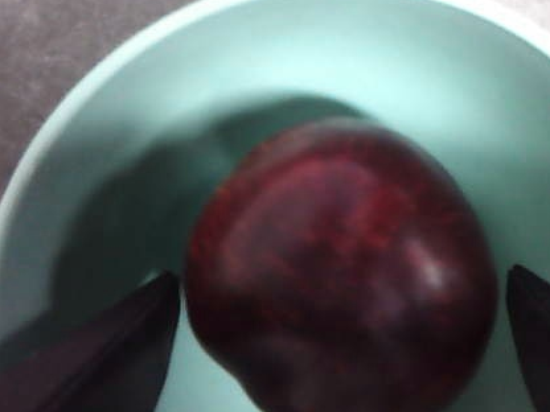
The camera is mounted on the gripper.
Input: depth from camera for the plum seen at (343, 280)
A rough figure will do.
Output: That's 10cm.
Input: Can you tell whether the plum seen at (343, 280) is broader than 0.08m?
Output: no
